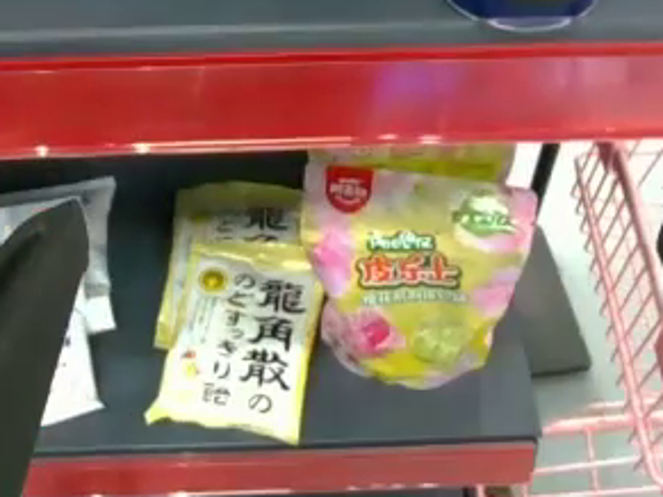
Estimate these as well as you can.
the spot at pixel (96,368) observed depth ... 66.4 cm
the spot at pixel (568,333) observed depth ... 121.7 cm
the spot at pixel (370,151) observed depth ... 55.2 cm
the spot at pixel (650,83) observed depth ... 30.7 cm
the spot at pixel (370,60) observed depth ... 29.5 cm
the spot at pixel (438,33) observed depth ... 29.5 cm
